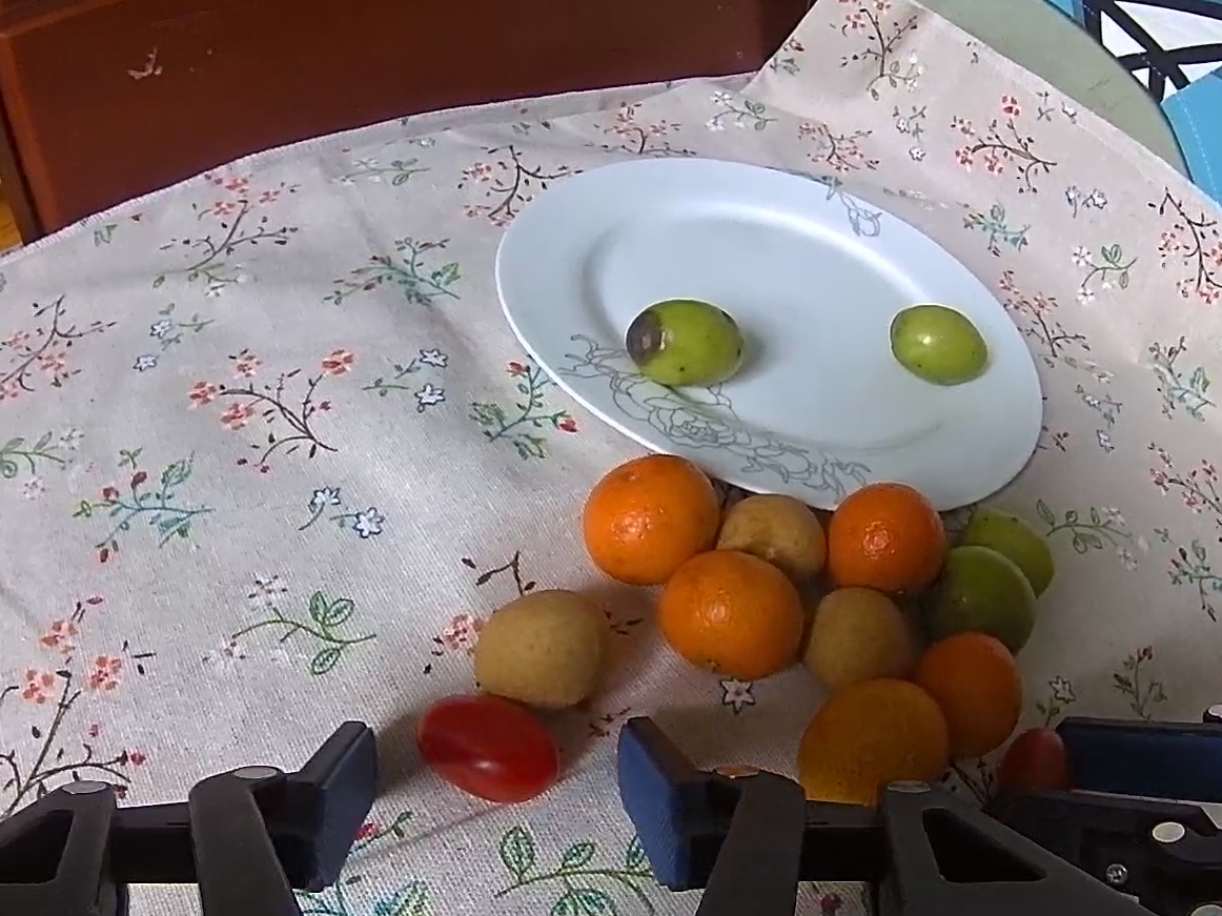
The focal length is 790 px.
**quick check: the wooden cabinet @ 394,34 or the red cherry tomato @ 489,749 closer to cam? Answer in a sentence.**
Of the wooden cabinet @ 394,34 and the red cherry tomato @ 489,749, the shallower in depth is the red cherry tomato.

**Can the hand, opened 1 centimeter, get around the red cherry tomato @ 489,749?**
No.

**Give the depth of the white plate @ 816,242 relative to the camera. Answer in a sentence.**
In this image, the depth of the white plate @ 816,242 is roughly 30 centimeters.

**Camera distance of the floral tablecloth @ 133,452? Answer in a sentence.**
The floral tablecloth @ 133,452 lies at roughly 22 centimeters from the camera.

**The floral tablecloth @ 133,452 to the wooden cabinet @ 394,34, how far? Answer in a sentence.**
The segment joining the floral tablecloth @ 133,452 and the wooden cabinet @ 394,34 has a length of 23 centimeters.

